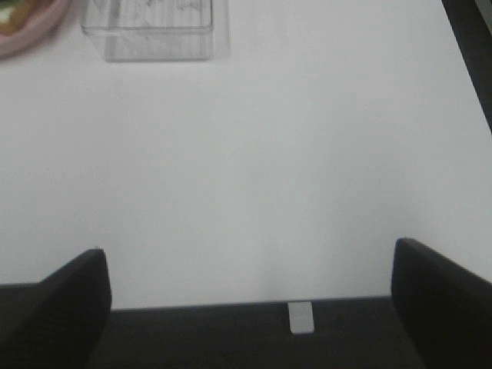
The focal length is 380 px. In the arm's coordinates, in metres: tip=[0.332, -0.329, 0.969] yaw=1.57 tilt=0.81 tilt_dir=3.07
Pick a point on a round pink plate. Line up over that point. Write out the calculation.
Round pink plate: at (50, 11)
Spot straight below the gripper: (219, 324)
Error right in the image ~ -0.188 m
Error up in the image ~ 0.309 m
Image right, in the arm's axes = (cos(yaw), sin(yaw)) = (cos(1.57), sin(1.57)) = (0.001, 1.000)
Image up, in the arm's axes = (-sin(yaw), cos(yaw)) = (-1.000, 0.001)
Move = error right * image right + error up * image up = -0.188 * (0.001, 1.000) + 0.309 * (-1.000, 0.001) = (-0.309, -0.188) m
Goal = tip + move = (0.332, -0.329) + (-0.309, -0.188) = (0.023, -0.517) m
Length of the move = sqrt((-0.309)**2 + (-0.188)**2) = 0.362 m
Lined up already (within 0.02 m)? 0.362 >= 0.02, so no
